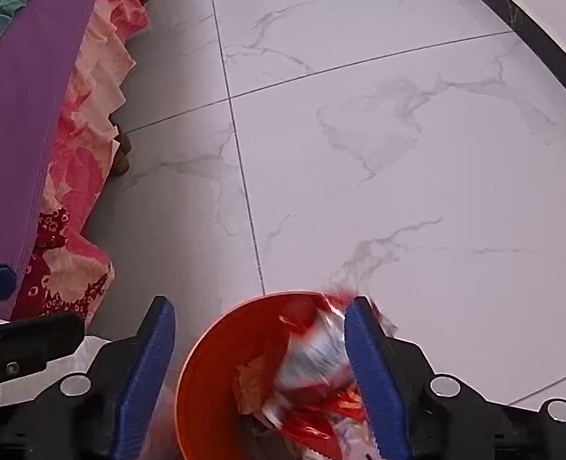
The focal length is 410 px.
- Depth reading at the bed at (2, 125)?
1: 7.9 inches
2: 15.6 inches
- 2: 15.6 inches
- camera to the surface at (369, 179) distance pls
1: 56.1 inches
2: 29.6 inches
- 2: 29.6 inches
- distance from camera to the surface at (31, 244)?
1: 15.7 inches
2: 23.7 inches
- 1: 15.7 inches
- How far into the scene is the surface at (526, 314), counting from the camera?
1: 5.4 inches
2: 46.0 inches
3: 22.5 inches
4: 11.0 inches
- 3: 22.5 inches
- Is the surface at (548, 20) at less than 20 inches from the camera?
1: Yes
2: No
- 2: No
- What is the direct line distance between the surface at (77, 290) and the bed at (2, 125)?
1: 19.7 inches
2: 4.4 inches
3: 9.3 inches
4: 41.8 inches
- 3: 9.3 inches
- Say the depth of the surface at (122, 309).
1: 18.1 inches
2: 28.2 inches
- 2: 28.2 inches
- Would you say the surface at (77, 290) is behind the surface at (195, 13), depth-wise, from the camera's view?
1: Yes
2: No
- 2: No
